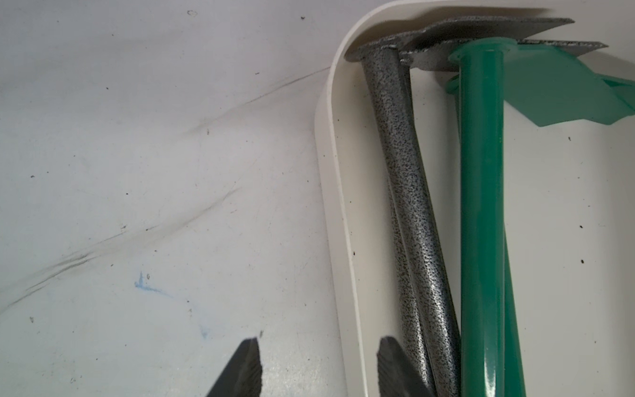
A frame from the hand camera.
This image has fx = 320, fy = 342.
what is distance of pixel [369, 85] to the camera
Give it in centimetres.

18.9 centimetres

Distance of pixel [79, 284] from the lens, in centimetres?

20.6 centimetres

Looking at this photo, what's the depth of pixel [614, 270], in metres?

0.293 metres

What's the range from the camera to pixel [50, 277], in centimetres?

20.2 centimetres

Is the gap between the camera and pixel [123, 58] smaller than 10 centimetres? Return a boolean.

false

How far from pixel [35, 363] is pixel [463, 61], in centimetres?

31.8 centimetres

